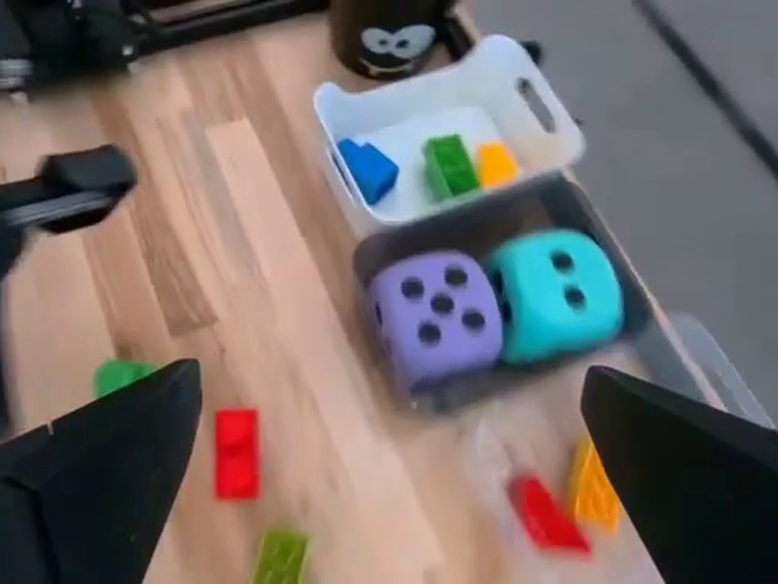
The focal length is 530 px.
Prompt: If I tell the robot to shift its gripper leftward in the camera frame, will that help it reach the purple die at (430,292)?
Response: No.

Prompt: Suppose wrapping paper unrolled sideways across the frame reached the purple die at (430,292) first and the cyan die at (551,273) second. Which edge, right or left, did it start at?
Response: Left.

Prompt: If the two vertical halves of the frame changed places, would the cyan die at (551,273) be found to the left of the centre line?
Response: Yes.

